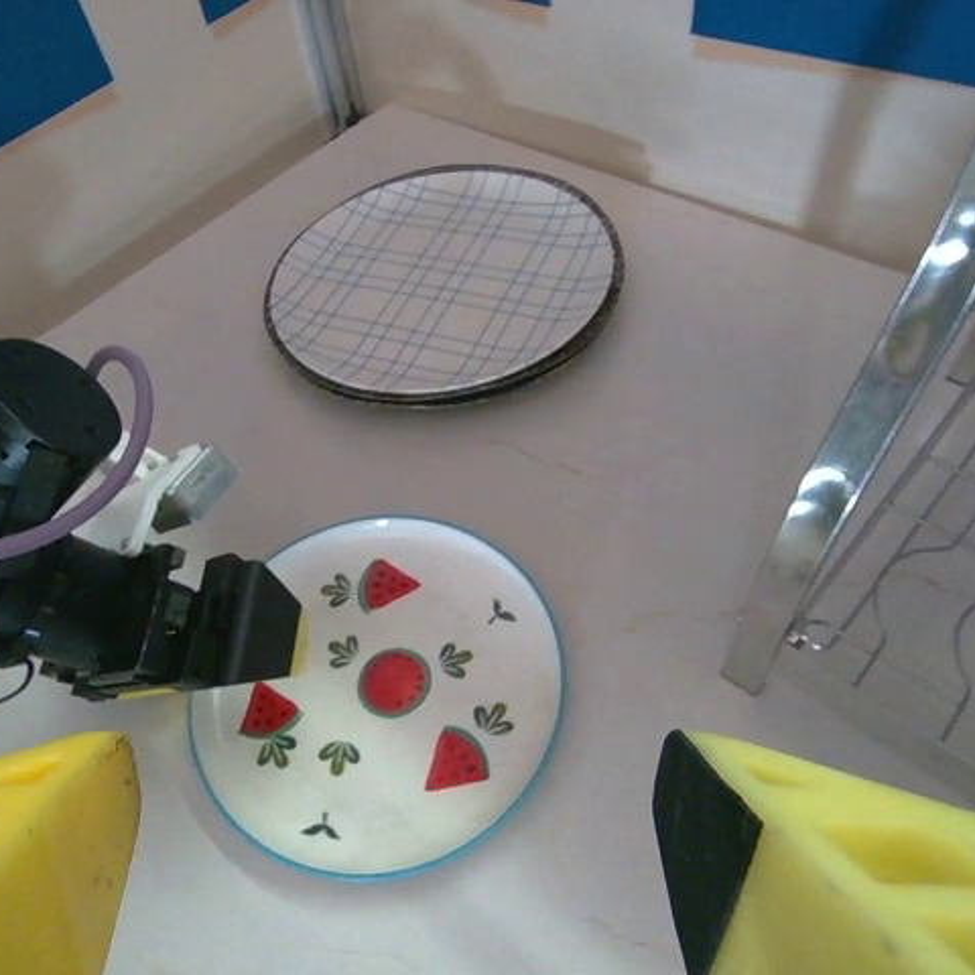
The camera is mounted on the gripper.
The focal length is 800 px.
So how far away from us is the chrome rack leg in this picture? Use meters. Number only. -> 0.278
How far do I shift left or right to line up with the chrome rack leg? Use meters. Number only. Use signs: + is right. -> 0.170
